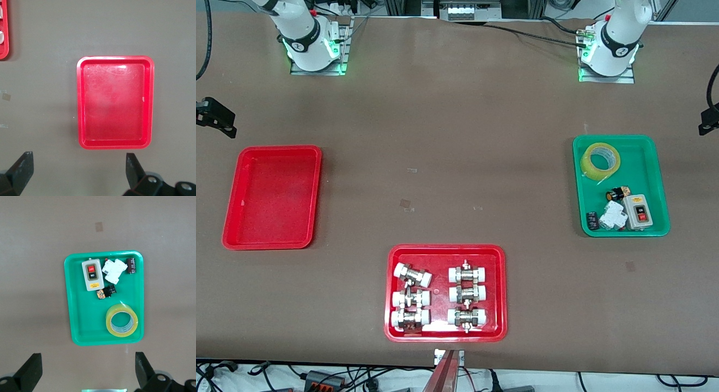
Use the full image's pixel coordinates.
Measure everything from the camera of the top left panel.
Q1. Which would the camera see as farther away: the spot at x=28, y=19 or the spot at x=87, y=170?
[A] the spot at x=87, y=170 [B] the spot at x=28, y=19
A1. [A]

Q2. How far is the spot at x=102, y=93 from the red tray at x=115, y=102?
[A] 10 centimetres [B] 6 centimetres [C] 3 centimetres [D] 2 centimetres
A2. [B]

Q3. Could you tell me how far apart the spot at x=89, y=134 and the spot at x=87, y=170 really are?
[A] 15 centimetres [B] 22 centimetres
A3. [A]

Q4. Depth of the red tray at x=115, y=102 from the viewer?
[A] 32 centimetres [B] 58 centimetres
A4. [B]

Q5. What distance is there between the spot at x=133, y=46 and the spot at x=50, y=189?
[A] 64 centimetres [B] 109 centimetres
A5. [A]

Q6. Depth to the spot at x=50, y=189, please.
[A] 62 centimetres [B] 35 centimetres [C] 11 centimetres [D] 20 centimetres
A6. [A]

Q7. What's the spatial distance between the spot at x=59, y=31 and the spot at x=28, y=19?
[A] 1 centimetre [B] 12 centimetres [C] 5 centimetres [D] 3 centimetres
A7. [B]

